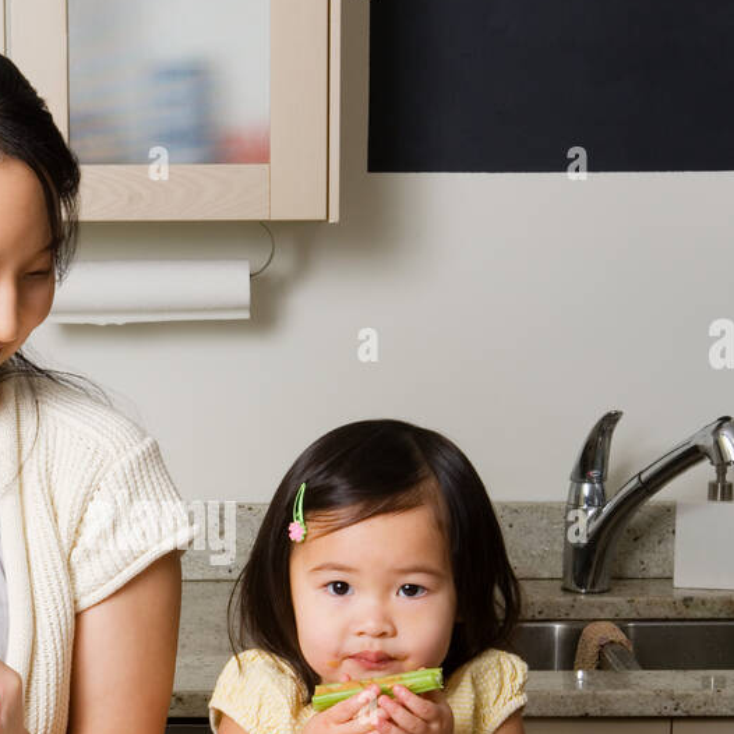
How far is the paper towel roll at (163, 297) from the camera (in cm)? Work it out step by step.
Edge pixels: (54, 296), (250, 292)
True size ≈ 29.4 cm
Size in pixels = √((250 - 54)² + (296 - 292)²) = 196 px
Focal length ≈ 1700 px
Depth = focal length · true size / size in pixels = 1700 · 29.4 / 196 = 255.0 cm
